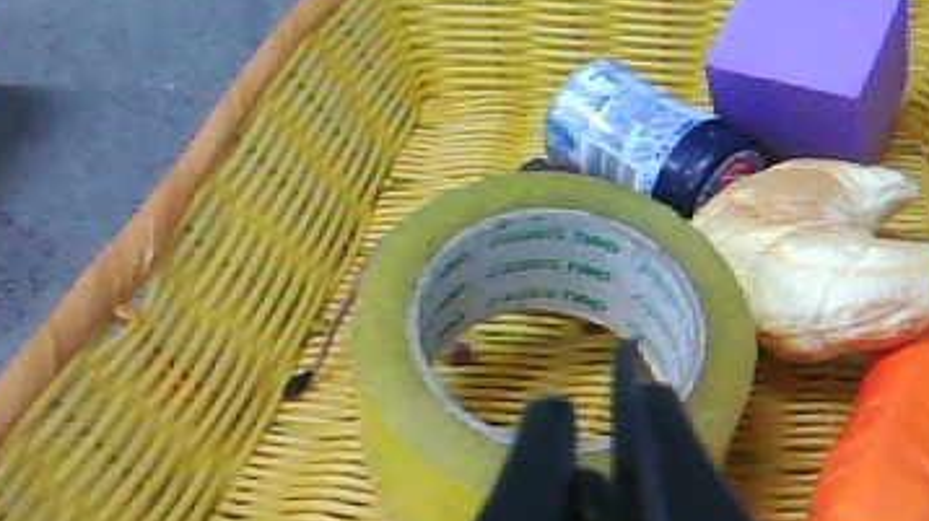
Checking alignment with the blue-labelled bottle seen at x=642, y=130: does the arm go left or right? Right
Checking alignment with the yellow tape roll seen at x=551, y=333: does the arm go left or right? Left
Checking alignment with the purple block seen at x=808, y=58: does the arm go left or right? Right
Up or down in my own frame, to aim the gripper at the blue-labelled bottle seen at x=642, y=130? Down
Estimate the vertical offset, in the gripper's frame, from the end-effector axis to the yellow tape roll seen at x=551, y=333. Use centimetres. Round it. Down by 15 cm
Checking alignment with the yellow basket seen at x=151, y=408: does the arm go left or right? Left
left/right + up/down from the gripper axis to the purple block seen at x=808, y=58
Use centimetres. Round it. Right by 8 cm, down by 6 cm
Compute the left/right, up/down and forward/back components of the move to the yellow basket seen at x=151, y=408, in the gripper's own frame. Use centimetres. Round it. Left by 13 cm, down by 13 cm, forward by 23 cm
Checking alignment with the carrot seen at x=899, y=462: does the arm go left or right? Right
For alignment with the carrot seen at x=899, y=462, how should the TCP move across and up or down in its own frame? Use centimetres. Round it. Right by 8 cm, down by 12 cm
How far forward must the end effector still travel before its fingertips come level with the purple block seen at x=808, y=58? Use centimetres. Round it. 36 cm
